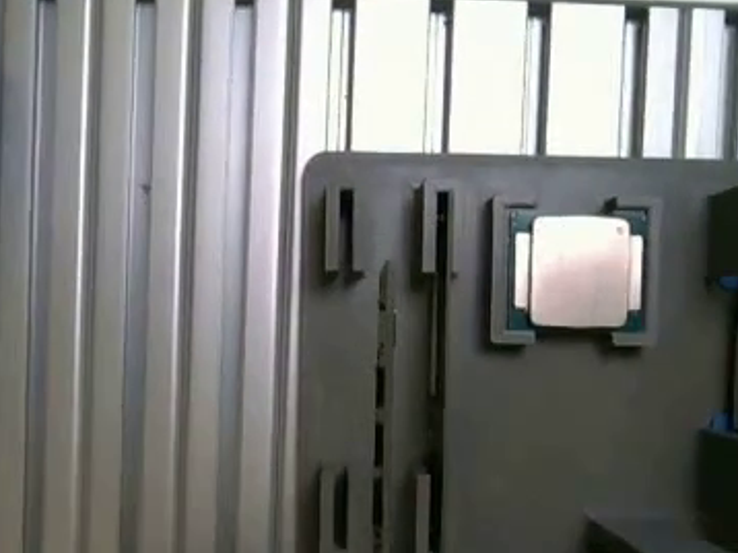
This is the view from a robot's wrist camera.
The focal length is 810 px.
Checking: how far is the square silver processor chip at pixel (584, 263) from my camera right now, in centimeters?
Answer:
30.7 cm
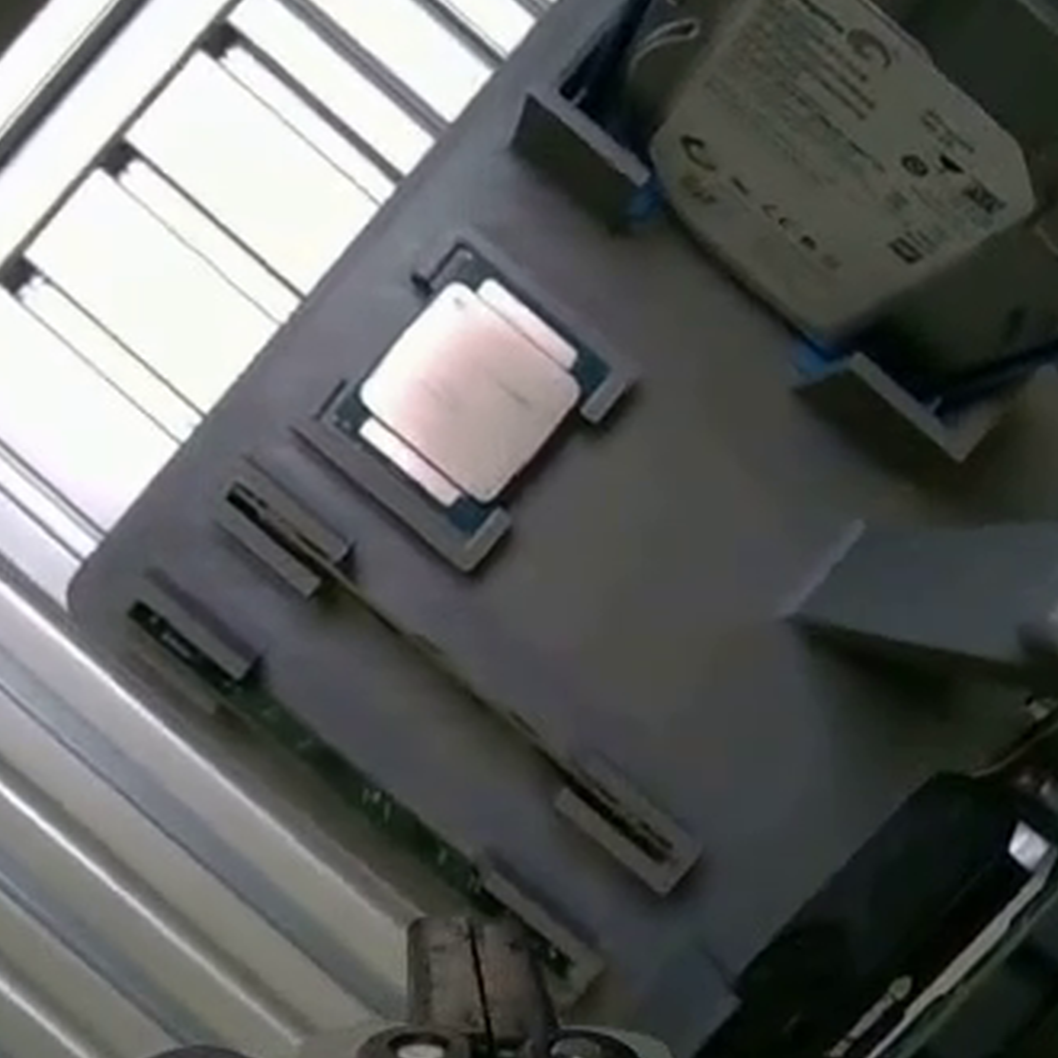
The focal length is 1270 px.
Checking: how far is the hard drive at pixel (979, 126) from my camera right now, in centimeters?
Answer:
19.6 cm
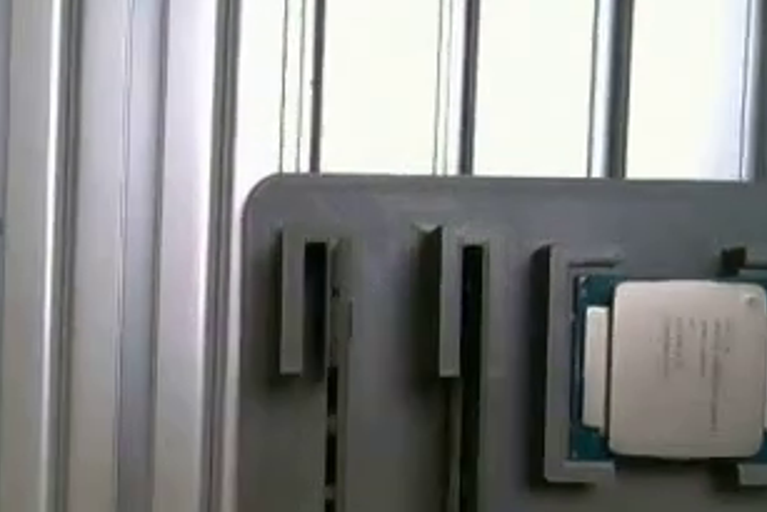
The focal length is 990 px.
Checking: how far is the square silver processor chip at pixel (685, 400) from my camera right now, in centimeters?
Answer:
23.2 cm
